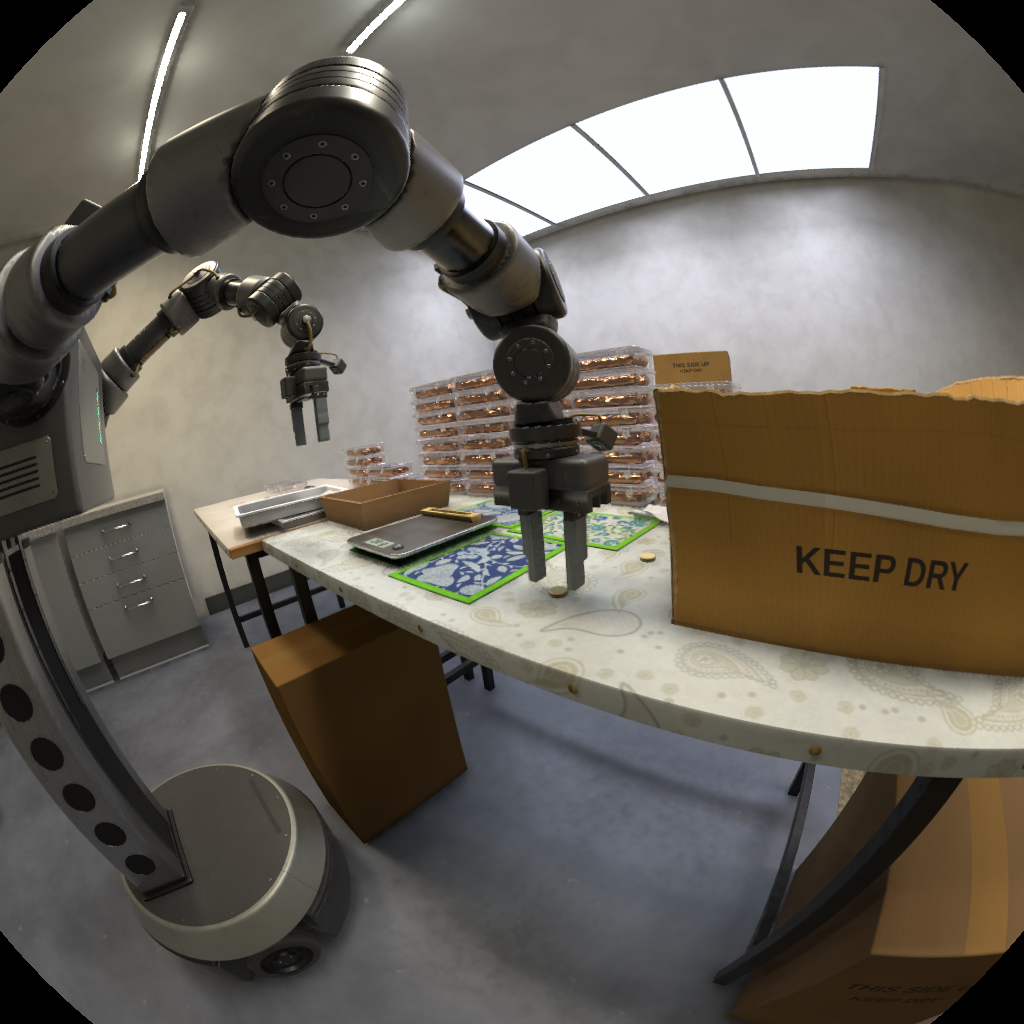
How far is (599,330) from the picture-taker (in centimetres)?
309.0

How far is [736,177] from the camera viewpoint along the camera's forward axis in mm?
1837

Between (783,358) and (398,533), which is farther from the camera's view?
(783,358)

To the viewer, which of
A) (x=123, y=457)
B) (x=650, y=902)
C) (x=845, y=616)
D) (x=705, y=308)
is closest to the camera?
(x=845, y=616)

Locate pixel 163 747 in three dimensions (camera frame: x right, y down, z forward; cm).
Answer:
(-130.6, 88.3, 89.5)

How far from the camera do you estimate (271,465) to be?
2342 millimetres

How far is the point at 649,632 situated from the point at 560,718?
102.1 centimetres

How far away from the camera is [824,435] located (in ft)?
0.721

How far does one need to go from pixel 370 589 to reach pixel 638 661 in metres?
0.334

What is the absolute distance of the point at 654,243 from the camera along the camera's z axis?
2542 millimetres

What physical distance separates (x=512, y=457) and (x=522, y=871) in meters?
0.898

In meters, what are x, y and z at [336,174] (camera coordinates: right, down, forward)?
(-0.090, -0.172, 0.138)

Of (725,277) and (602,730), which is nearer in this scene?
(602,730)

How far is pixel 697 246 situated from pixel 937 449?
3.153 m

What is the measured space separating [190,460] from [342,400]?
3.950ft

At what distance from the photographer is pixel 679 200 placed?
2.276 meters

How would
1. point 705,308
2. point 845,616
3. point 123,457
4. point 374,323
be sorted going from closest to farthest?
1. point 845,616
2. point 123,457
3. point 705,308
4. point 374,323

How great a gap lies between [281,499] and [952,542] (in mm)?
1303

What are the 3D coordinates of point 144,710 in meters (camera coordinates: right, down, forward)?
(-1.618, 0.874, 1.061)

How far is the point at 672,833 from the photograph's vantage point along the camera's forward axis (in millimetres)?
677

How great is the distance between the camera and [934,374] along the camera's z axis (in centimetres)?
145.9

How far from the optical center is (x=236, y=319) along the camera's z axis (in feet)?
6.513

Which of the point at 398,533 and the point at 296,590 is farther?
the point at 296,590
